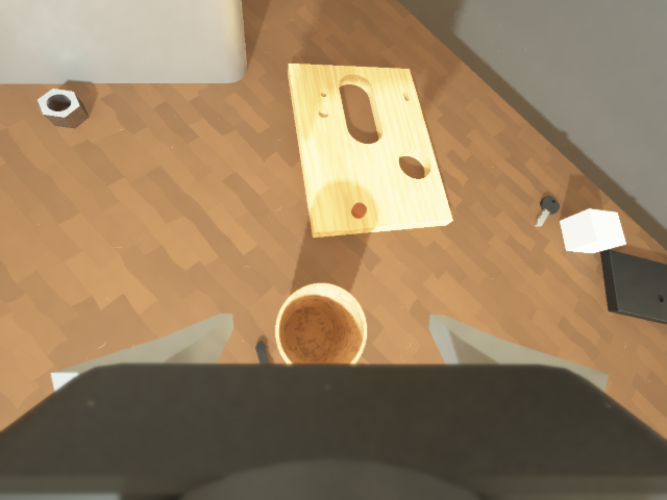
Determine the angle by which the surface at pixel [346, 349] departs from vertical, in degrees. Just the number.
4
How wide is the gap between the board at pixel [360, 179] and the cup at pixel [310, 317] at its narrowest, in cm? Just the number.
5.8
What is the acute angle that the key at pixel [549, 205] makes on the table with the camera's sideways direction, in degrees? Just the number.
49
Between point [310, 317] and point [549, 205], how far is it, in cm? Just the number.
28.8
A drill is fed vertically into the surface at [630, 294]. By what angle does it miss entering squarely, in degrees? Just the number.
0
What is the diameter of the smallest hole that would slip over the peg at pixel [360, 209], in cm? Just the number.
1.3
